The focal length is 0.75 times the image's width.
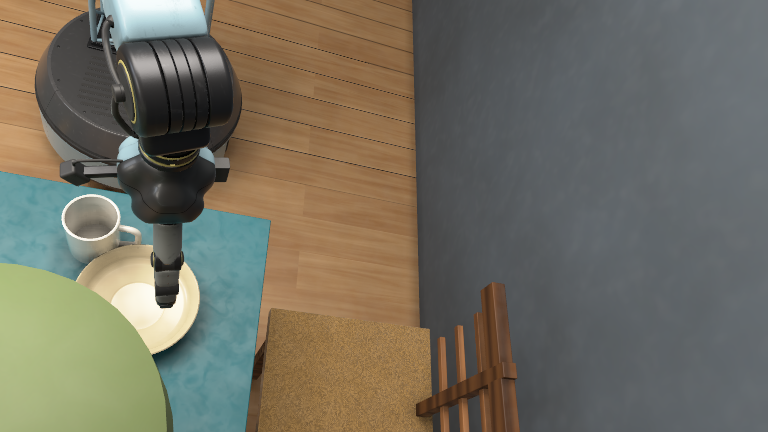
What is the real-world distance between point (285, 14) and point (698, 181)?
6.547 ft

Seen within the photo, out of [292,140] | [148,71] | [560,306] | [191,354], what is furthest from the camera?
[292,140]

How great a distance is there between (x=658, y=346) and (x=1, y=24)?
2.273 meters

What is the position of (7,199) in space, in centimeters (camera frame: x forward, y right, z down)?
(101.3, -66.0, -2.9)

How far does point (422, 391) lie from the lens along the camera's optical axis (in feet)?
4.696

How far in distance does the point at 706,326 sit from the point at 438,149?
1366 mm

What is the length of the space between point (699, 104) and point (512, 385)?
618mm

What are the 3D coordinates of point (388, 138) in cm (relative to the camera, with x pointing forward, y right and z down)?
(242.4, 1.9, -32.5)

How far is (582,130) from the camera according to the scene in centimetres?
137.0

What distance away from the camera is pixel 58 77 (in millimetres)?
1677

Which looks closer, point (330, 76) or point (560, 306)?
point (560, 306)

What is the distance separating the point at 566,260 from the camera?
1337 mm

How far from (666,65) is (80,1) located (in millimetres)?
2069

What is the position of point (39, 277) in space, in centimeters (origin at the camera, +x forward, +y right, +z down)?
(46.7, -27.8, 5.0)

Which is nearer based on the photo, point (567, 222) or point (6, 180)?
point (6, 180)

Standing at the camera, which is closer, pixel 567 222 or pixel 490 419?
pixel 490 419

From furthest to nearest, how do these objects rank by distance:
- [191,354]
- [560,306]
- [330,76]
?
[330,76], [560,306], [191,354]

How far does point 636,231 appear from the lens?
3.750 ft

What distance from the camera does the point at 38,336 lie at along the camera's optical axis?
16.77 inches

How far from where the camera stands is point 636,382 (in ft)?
3.517

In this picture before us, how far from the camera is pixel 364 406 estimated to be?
136.2 cm

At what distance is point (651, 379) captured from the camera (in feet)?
3.413

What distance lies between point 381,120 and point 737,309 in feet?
5.712
